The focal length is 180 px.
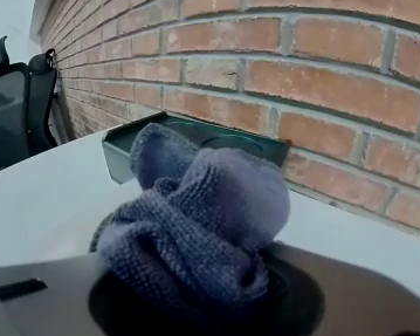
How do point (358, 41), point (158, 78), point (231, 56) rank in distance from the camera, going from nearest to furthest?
1. point (358, 41)
2. point (231, 56)
3. point (158, 78)

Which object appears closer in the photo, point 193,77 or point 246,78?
point 246,78

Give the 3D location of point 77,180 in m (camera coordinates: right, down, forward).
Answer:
(-0.239, 0.029, 0.279)

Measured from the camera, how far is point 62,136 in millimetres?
1408

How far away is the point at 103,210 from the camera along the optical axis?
0.752ft

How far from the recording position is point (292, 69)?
191mm

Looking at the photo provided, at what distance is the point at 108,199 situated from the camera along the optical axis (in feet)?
0.810

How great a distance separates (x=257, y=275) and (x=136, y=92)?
1.543ft

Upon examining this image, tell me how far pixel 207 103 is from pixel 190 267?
273 mm

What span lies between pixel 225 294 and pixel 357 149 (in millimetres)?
226

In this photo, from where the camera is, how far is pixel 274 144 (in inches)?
9.43

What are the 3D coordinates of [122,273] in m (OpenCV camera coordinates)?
(-0.034, 0.042, 0.061)

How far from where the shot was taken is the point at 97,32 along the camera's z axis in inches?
16.75

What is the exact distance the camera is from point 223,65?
0.243 m

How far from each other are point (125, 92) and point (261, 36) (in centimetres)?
40.4

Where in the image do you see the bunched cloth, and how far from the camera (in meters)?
[196, 222], 0.072 meters

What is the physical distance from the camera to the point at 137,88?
0.405 m

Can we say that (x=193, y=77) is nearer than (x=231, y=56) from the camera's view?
No
